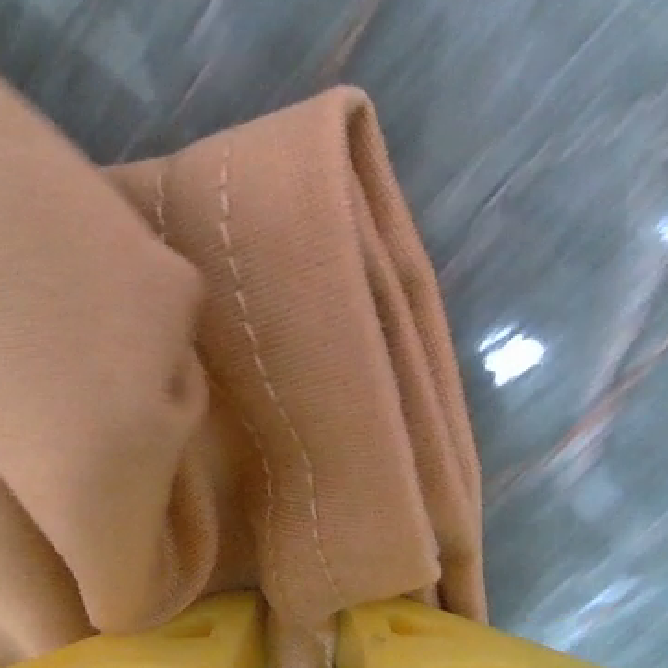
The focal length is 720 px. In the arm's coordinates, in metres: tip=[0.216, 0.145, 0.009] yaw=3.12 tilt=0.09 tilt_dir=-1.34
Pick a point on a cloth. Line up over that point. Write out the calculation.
Cloth: at (34, 397)
Going straight down, the gripper lands at: (300, 621)
Gap right in the picture ~ -0.024 m
Gap up in the picture ~ 0.038 m
Picture right, in the arm's axes = (cos(yaw), sin(yaw)) = (cos(3.12), sin(3.12)) = (-1.000, 0.022)
Picture up, in the arm's axes = (-sin(yaw), cos(yaw)) = (-0.022, -1.000)
Move = gap right * picture right + gap up * picture up = -0.024 * (-1.000, 0.022) + 0.038 * (-0.022, -1.000) = (0.023, -0.039) m
New position = tip + move = (0.216, 0.145) + (0.023, -0.039) = (0.239, 0.106) m
Distance to move = sqrt(0.023**2 + (-0.039)**2) = 0.045 m
Lined up already (within 0.02 m)? 0.045 >= 0.02, so no
